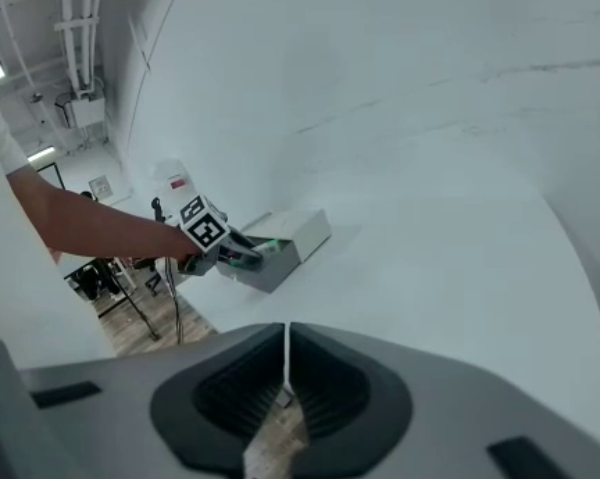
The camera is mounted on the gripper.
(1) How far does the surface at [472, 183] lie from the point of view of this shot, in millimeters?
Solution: 450 mm.
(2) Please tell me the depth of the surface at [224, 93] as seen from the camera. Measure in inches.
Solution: 31.2 in.
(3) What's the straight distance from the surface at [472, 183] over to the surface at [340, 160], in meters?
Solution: 0.396 m.
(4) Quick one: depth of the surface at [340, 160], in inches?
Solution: 26.0 in.
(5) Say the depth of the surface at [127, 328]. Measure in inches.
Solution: 63.7 in.
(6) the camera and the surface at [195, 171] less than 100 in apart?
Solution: Yes.
